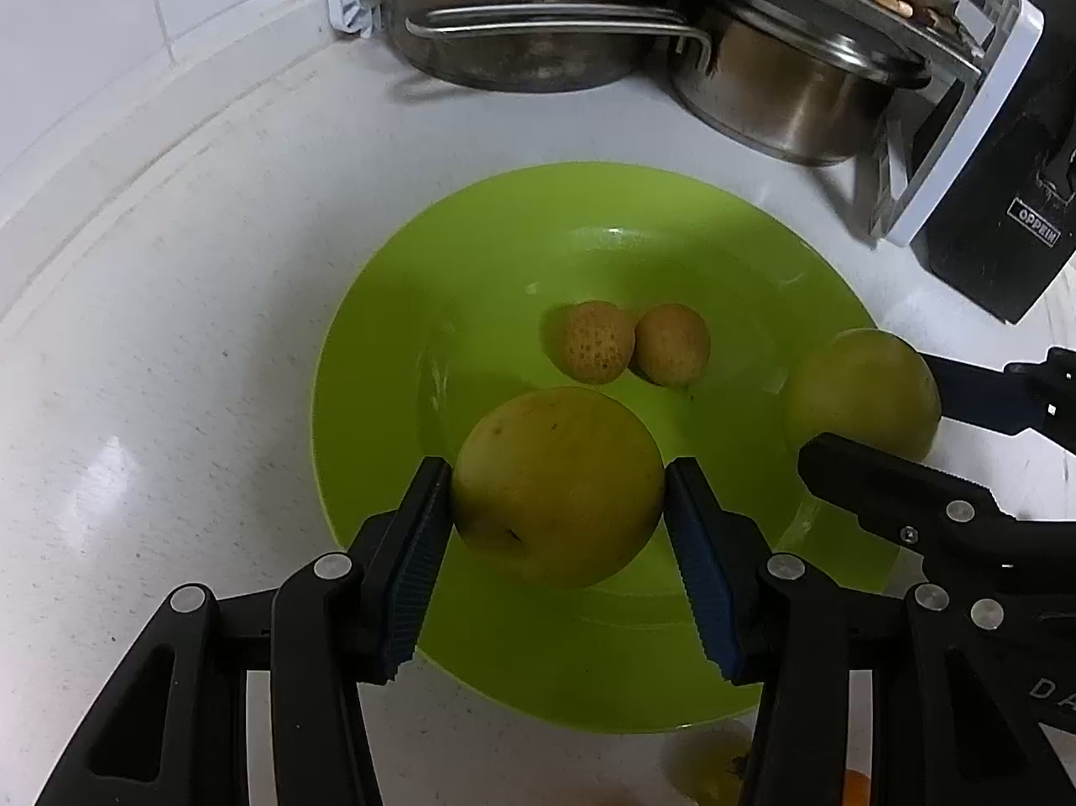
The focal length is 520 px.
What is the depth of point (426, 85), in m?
0.291
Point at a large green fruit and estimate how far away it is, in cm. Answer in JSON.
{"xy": [556, 481], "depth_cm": 9.9}
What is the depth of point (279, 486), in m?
0.152
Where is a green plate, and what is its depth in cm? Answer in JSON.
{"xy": [436, 337], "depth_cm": 17.9}
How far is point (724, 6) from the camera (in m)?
0.233
